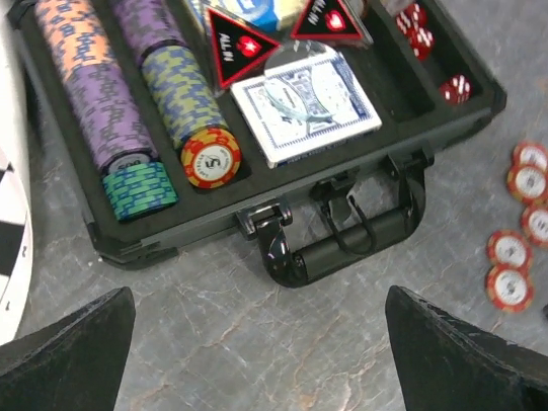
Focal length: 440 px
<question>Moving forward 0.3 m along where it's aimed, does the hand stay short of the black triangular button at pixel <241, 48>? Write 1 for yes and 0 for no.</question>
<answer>0</answer>
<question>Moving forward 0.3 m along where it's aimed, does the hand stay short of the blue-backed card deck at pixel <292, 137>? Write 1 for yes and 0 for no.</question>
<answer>0</answer>
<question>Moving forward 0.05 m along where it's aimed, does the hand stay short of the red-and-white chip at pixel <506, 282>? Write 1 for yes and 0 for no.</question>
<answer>1</answer>
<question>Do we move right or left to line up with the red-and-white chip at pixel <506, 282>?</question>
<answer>Right</answer>
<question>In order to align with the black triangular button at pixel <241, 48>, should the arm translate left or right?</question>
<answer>Left</answer>
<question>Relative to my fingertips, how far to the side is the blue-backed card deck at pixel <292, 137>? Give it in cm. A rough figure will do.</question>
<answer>Right by 2 cm</answer>
